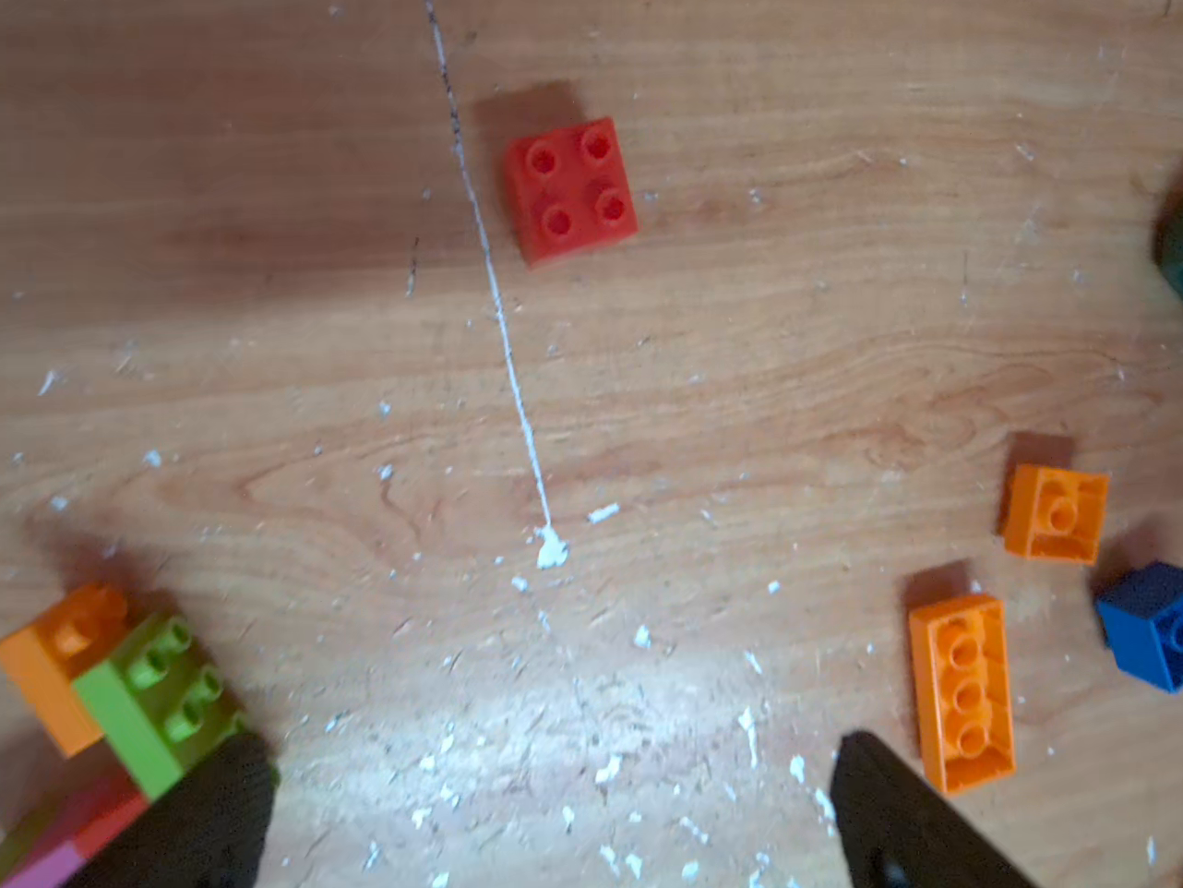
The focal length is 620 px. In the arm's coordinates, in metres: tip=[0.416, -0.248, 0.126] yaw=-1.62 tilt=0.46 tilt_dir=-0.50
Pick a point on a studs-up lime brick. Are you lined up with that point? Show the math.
Studs-up lime brick: pixel (160, 701)
Going straight down, the gripper lands at: (476, 562)
Gap right in the picture ≈ -0.085 m
Gap up in the picture ≈ -0.024 m
Picture right, in the arm's axes = (cos(yaw), sin(yaw)) = (cos(-1.62), sin(-1.62)) = (-0.049, -0.999)
Picture up, in the arm's axes = (-sin(yaw), cos(yaw)) = (0.999, -0.049)
Move = gap right × picture right + gap up × picture up = -0.085 × (-0.049, -0.999) + (-0.024) × (0.999, -0.049) = (-0.020, 0.086) m
Target = tip + move = (0.416, -0.248) + (-0.020, 0.086) = (0.396, -0.162) m
Distance to move = √((-0.020)² + 0.086²) = 0.088 m
Lined up (within 0.02 m)? 0.088 ≥ 0.02, so no
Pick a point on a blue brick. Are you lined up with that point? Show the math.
Blue brick: pixel (1162, 612)
Going straight down, the gripper lands at: (476, 562)
Gap right in the picture ≈ 0.249 m
Gap up in the picture ≈ -0.026 m
Picture right, in the arm's axes = (cos(yaw), sin(yaw)) = (cos(-1.62), sin(-1.62)) = (-0.049, -0.999)
Picture up, in the arm's axes = (-sin(yaw), cos(yaw)) = (0.999, -0.049)
Move = gap right × picture right + gap up × picture up = 0.249 × (-0.049, -0.999) + (-0.026) × (0.999, -0.049) = (-0.038, -0.247) m
Target = tip + move = (0.416, -0.248) + (-0.038, -0.247) = (0.378, -0.495) m
Distance to move = √((-0.038)² + (-0.247)²) = 0.250 m
Lined up (within 0.02 m)? 0.250 ≥ 0.02, so no
